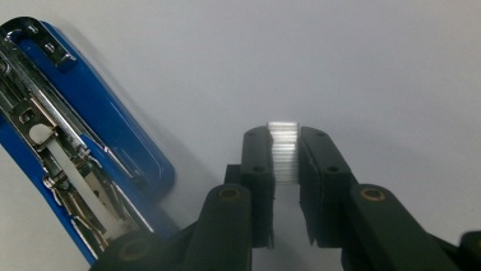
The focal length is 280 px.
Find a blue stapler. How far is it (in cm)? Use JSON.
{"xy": [98, 169], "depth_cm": 10.4}
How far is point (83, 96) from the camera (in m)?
0.138
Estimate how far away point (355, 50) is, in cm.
14.5
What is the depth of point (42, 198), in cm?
13.6
